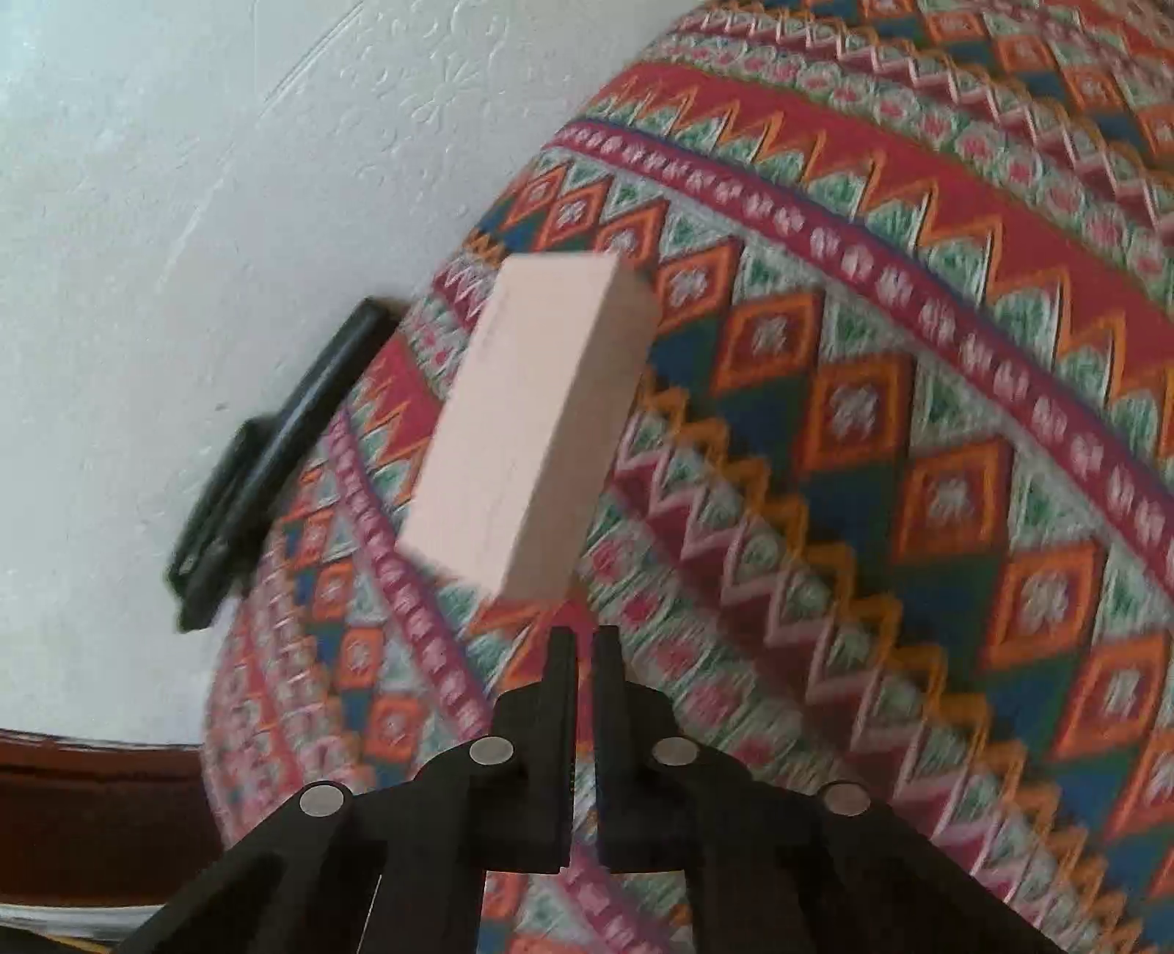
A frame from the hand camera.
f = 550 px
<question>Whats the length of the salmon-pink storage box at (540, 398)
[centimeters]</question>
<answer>Around 12 cm long.</answer>
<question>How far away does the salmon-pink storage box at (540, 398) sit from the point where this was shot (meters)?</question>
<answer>About 0.17 m.</answer>
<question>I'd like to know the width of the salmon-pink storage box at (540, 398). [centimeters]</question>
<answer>Probably around 6 cm.</answer>
